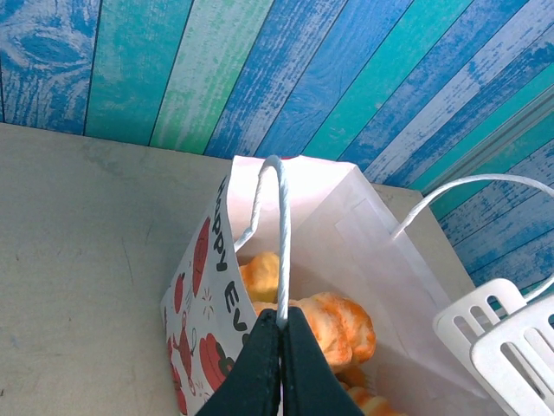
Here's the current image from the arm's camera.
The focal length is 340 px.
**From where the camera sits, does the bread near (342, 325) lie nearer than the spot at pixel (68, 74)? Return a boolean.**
true

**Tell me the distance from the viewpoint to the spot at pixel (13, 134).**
43.8 centimetres

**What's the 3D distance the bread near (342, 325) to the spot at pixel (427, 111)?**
57.4 centimetres

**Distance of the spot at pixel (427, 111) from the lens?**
68.3 centimetres

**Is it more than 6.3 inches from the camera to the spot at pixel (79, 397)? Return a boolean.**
true

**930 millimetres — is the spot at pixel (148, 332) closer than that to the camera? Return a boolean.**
true

